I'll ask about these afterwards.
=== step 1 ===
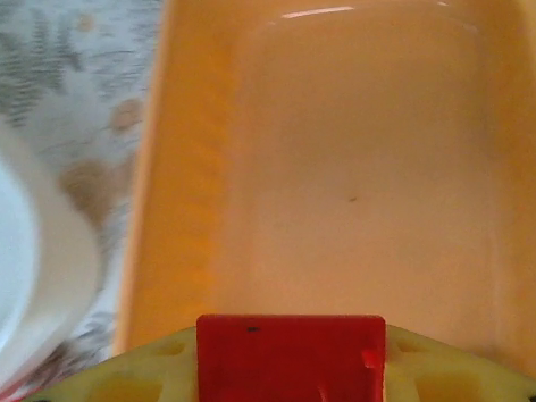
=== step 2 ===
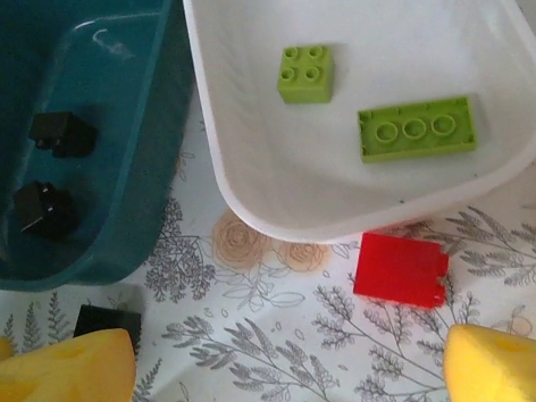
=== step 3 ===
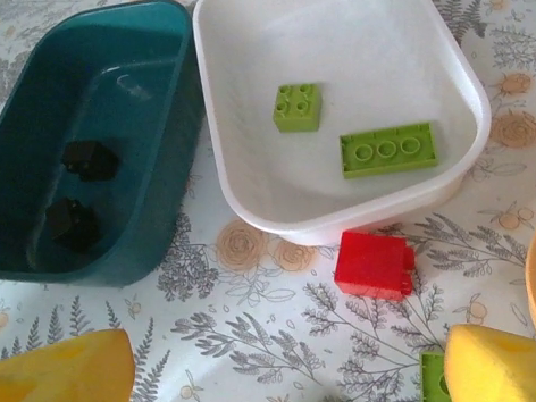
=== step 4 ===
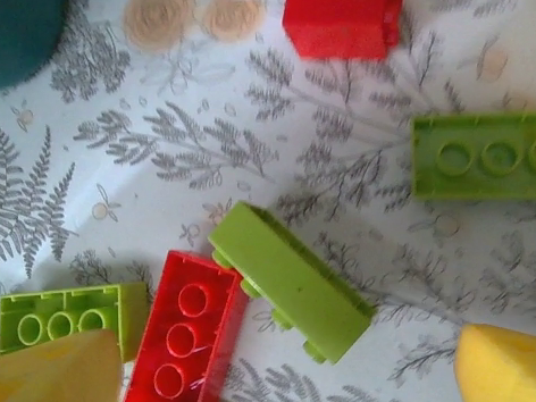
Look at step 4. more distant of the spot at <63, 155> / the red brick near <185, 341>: spot at <63, 155>
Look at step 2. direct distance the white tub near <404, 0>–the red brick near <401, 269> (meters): 0.19
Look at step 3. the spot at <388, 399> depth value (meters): 0.26
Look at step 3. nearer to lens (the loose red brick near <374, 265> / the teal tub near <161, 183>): loose red brick
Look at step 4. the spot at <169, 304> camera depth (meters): 0.18
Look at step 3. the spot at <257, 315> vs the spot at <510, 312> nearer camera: spot at <510, 312>
